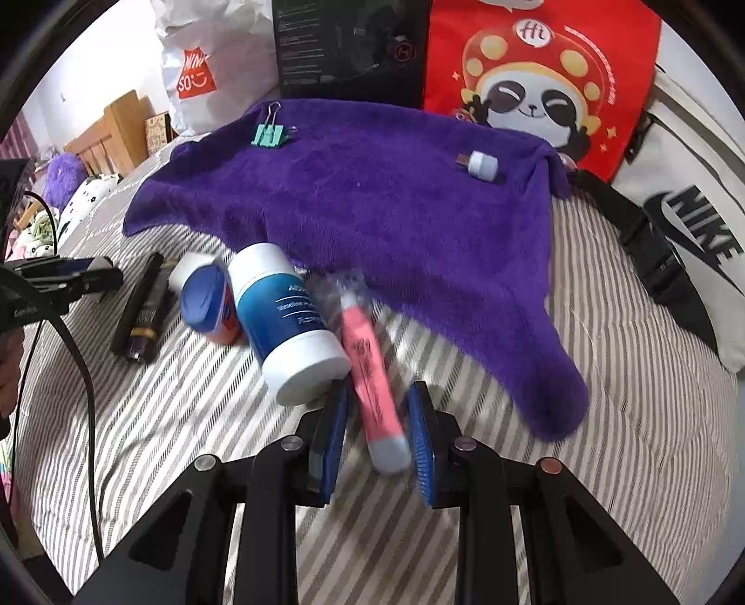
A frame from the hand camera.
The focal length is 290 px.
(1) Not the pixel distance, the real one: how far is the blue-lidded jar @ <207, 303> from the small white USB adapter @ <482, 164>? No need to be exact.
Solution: roughly 9 in
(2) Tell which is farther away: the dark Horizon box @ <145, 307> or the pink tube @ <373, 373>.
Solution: the dark Horizon box
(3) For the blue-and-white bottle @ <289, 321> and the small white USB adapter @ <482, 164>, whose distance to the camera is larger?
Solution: the small white USB adapter
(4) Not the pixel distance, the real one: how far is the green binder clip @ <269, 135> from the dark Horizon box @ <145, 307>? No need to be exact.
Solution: roughly 9 in
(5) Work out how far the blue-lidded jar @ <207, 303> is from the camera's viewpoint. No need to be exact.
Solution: roughly 5 in
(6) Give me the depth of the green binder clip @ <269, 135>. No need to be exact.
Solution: roughly 10 in
